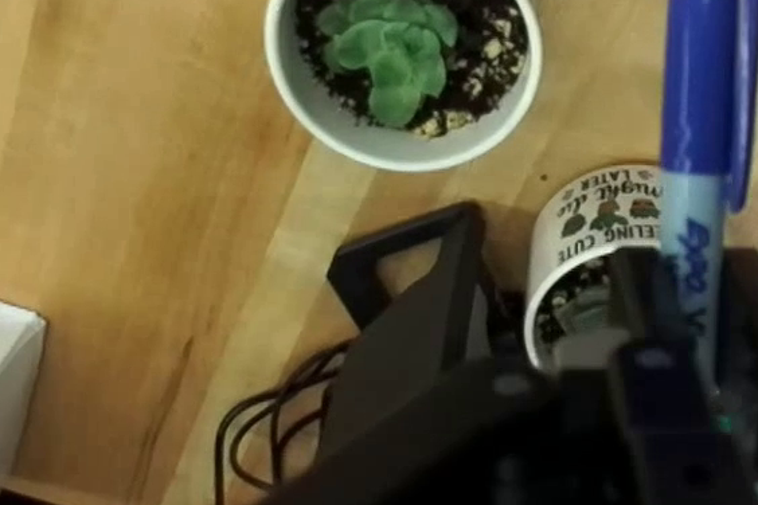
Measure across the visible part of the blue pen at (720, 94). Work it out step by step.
True span ≈ 1.3 cm
Edge pixels: (664, 90), (754, 97)
Span in pixels = √((754 − 664)² + (97 − 90)²) = 90 px
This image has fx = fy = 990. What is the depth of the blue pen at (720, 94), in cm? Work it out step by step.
Distance = focal length × true span / span in pixels = 990 × 1.3 / 90 = 14.3 cm
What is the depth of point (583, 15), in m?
0.34
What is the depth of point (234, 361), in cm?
42.6
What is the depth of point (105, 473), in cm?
46.9
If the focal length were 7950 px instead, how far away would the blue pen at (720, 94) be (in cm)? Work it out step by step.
Distance = focal length × true span / span in pixels = 7950 × 1.3 / 90 = 114.8 cm
